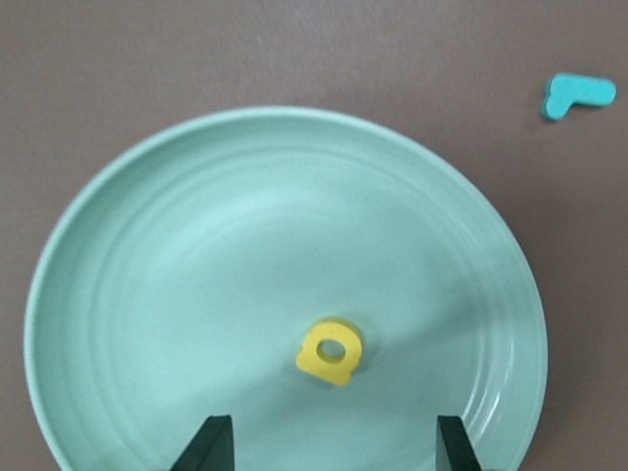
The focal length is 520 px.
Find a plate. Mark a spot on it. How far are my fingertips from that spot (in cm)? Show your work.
Where the fingertips would meet: pixel (333, 438), depth ≈ 16.4 cm
Plate: pixel (136, 265), depth ≈ 20.7 cm
Forward = object depth - fingertip depth = 20.7 - 16.4 = 4.3 cm
Right of the fingertips ≈ -8.2 cm
Down from the fingertips ≈ -5.4 cm
Distance = √(forward² + right² + down²) = √(4.3² + (-8.2)² + (-5.4)²) = 10.7 cm
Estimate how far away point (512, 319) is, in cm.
20.0
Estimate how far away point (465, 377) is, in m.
0.216
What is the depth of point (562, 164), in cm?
20.7
